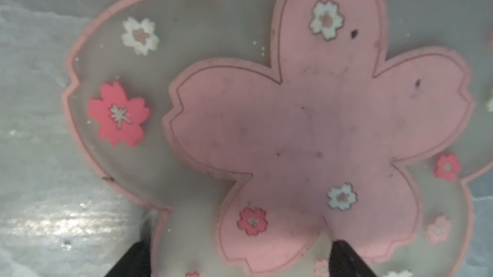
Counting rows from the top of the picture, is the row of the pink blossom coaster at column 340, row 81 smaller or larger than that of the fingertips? Smaller.
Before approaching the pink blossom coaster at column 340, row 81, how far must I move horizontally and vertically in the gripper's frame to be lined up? Right by 3.3 cm, up by 5.2 cm.
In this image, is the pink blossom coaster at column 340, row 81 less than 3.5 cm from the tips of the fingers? No.
